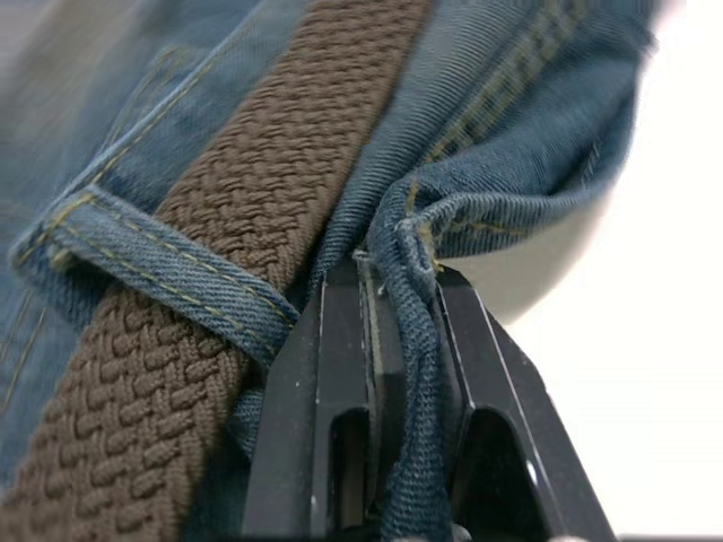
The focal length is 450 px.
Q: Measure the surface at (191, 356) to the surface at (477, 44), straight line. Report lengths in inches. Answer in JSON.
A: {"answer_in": 4}
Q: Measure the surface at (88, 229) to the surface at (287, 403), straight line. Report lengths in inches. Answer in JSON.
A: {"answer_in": 2}
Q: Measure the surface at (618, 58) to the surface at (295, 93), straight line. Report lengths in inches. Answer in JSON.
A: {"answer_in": 3}
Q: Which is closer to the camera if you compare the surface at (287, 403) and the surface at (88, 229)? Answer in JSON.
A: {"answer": "surface at (287, 403)"}
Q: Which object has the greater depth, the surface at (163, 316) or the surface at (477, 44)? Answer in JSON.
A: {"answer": "surface at (477, 44)"}
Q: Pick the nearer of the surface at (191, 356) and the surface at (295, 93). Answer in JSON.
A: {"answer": "surface at (191, 356)"}
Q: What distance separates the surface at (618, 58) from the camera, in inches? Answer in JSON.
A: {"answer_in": 5}
